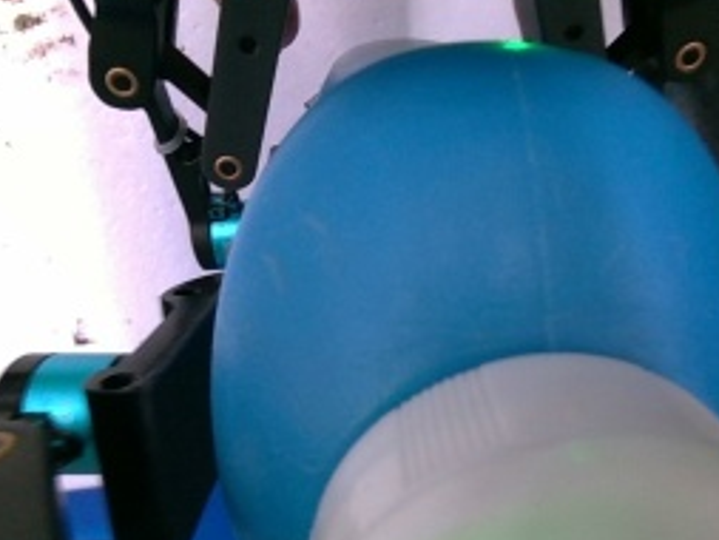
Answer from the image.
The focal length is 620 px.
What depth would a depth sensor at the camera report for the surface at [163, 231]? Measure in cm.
28.1 centimeters.
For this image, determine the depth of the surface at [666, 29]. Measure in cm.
11.7 centimeters.
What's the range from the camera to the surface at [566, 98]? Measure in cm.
8.2 centimeters.
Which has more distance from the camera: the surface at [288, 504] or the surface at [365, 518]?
The surface at [288, 504].
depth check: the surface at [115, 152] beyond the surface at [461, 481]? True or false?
True.
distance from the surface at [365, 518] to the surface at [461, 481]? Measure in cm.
1.0 centimeters.
